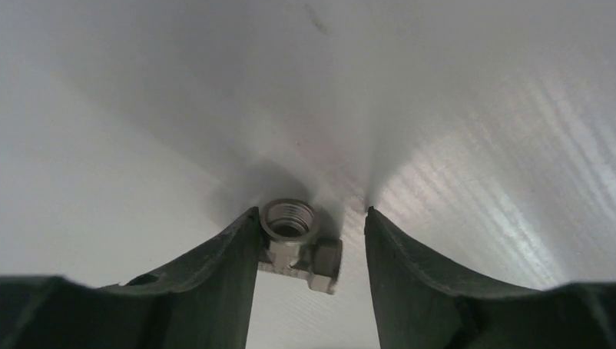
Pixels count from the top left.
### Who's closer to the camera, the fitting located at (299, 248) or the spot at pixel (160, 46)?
spot at pixel (160, 46)

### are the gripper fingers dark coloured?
Yes, they're black.

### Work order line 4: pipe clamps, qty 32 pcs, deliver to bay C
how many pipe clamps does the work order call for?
32 pcs

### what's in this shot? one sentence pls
A small metallic part with a round hole sits between two dark gripper fingers on a smooth, pale, slightly shiny surface.

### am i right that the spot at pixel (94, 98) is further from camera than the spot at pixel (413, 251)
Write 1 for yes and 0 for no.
1

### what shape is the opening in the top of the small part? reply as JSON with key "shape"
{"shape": "round"}

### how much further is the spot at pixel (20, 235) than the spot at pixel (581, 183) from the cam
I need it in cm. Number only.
7.1

